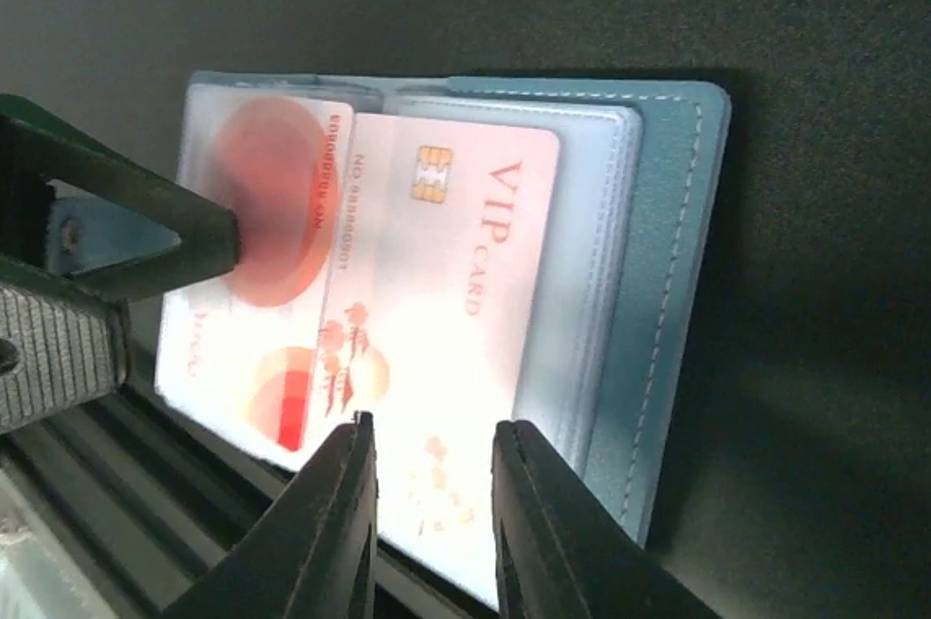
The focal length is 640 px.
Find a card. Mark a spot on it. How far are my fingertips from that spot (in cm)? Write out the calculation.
Where the fingertips would meet: pixel (434, 455), depth ≈ 9.6 cm
Card: pixel (445, 199), depth ≈ 13.2 cm
Ahead = object depth − fingertip depth = 13.2 − 9.6 = 3.6 cm
Right of the fingertips ≈ 0.3 cm
Down from the fingertips ≈ -4.0 cm
Distance = √(ahead² + right² + down²) = √(3.6² + 0.3² + (-4.0)²) = 5.4 cm
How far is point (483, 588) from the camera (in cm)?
12.2
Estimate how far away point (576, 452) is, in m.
0.113
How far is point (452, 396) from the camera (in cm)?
12.8
